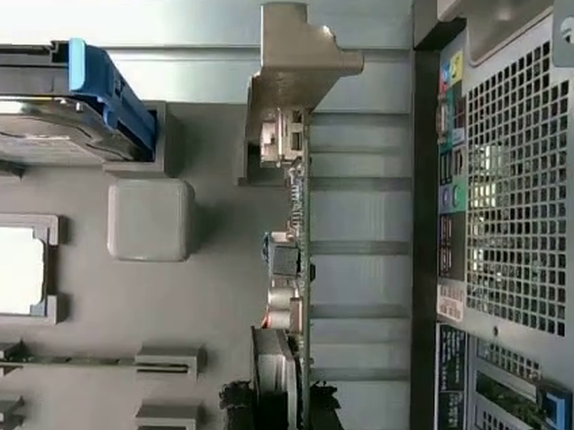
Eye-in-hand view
Camera distance of pixel 252,177? Reply in plain English.
The depth at pixel 252,177 is 31.0 centimetres.
From this vantage point, how far off is the grey holder tray at 209,189? Reply in plain English.
The depth of the grey holder tray at 209,189 is 32.4 centimetres.
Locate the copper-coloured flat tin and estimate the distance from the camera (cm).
This image doesn't seem to have a copper-coloured flat tin in it.
